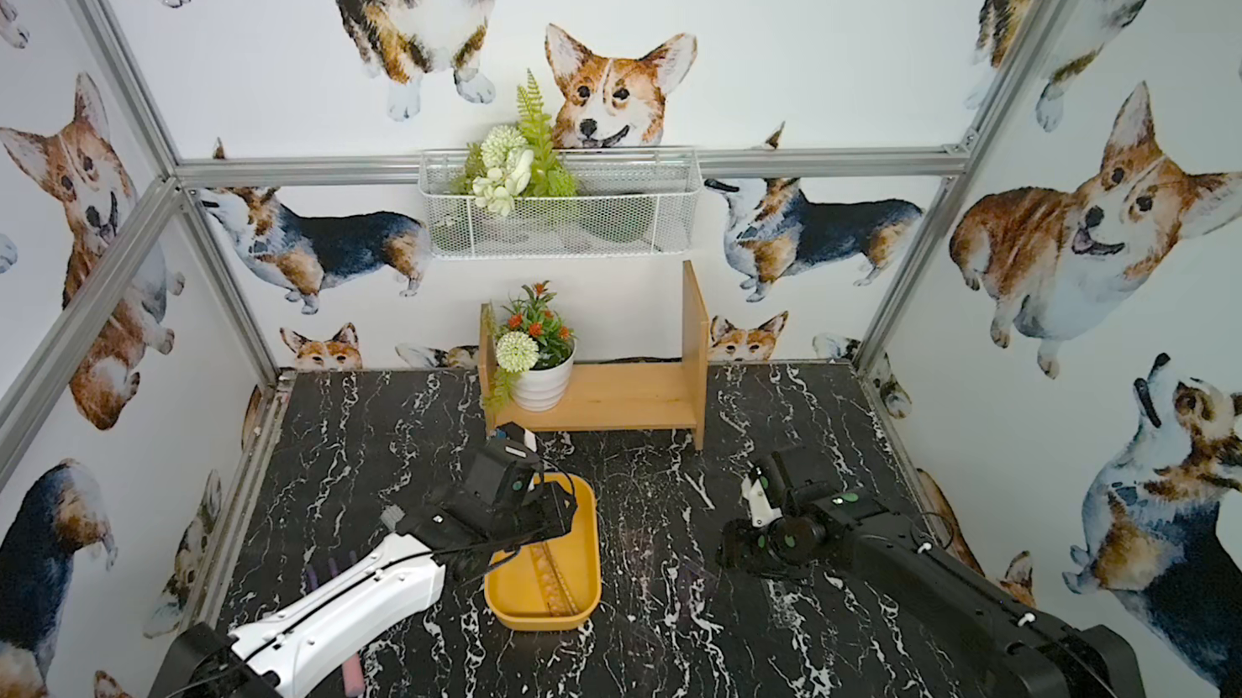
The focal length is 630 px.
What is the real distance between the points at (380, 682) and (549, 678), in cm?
23.1
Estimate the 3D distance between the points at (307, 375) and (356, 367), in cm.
9.6
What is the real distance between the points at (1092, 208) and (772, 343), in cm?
54.0
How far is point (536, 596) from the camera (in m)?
0.934
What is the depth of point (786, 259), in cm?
111.2
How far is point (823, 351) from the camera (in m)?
1.277
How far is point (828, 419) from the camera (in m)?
1.163
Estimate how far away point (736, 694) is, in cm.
84.7
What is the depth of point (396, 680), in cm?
86.1
